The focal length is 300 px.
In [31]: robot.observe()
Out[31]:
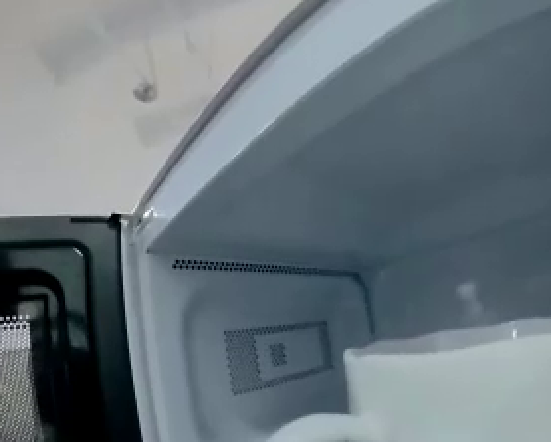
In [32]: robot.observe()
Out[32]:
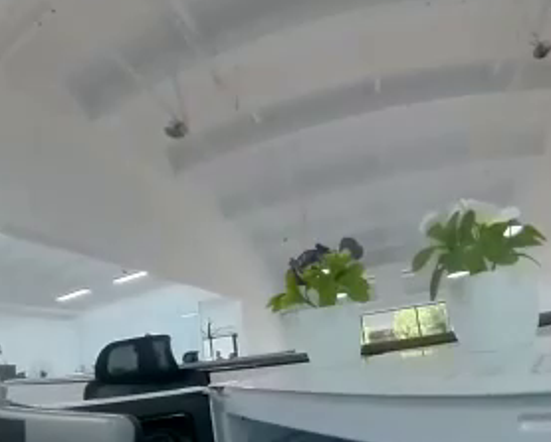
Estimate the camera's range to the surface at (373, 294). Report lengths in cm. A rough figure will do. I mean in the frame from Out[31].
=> 34
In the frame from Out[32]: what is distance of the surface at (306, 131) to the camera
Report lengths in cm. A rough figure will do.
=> 386
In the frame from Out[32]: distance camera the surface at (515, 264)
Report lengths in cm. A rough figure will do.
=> 22
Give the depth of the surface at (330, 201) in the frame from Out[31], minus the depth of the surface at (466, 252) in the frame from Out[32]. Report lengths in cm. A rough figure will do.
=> -7
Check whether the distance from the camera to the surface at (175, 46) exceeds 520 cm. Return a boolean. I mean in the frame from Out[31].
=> False
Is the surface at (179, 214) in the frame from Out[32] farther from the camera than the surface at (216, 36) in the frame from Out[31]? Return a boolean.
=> True
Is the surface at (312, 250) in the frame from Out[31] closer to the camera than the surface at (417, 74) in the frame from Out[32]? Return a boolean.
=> True
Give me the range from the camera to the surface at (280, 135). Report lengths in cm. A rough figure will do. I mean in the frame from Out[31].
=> 11
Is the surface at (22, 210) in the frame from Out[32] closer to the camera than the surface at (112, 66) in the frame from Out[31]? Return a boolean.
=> True
